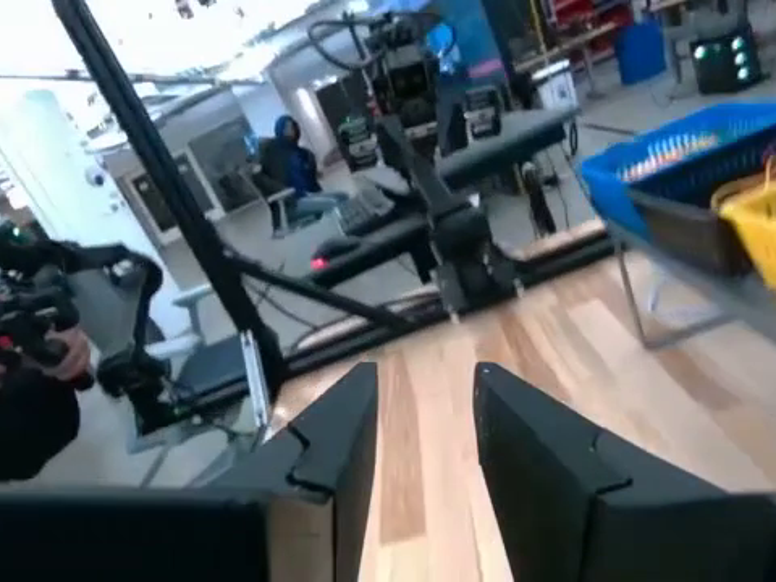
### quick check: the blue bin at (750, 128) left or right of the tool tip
Going by the photo, right.

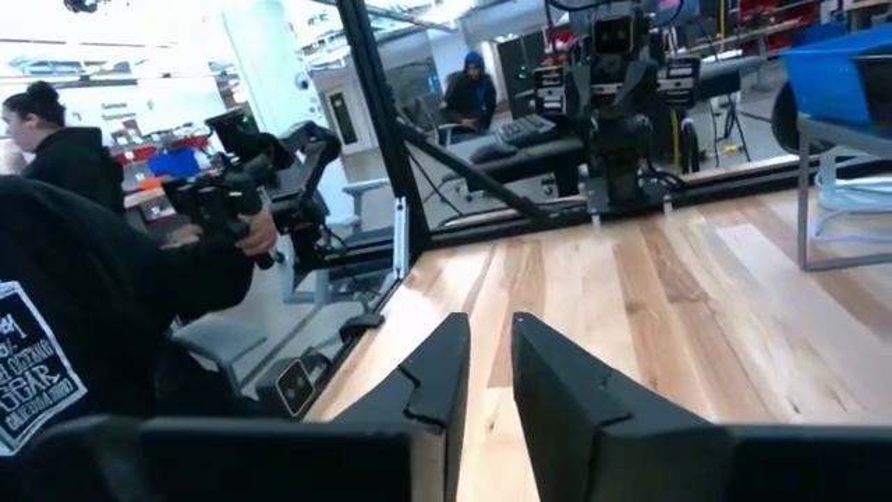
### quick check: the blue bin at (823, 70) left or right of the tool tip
Going by the photo, right.

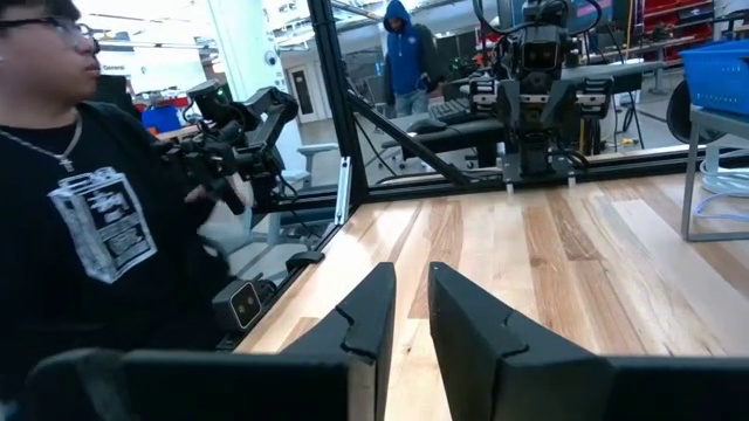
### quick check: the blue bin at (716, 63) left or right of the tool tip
Going by the photo, right.

